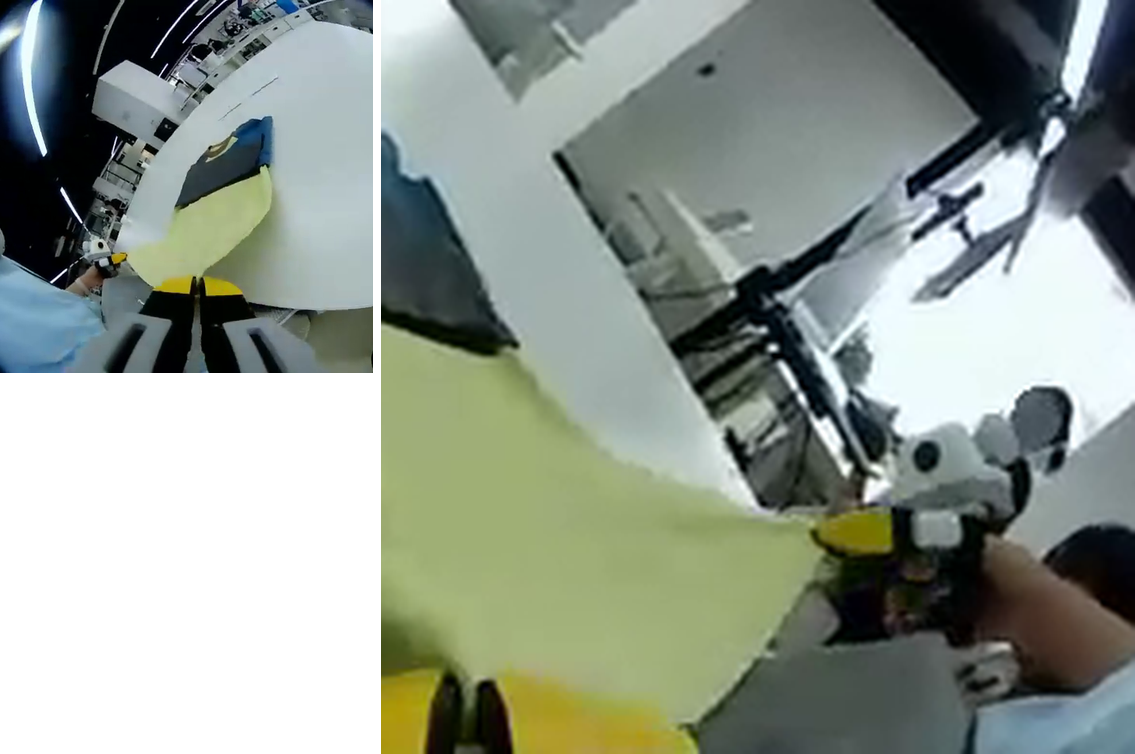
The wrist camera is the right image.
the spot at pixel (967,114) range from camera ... 497cm
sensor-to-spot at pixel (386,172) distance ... 47cm
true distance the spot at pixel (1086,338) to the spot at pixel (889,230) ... 379cm
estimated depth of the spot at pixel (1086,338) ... 458cm
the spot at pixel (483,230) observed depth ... 62cm
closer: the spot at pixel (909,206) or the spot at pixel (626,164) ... the spot at pixel (909,206)
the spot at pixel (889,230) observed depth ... 123cm
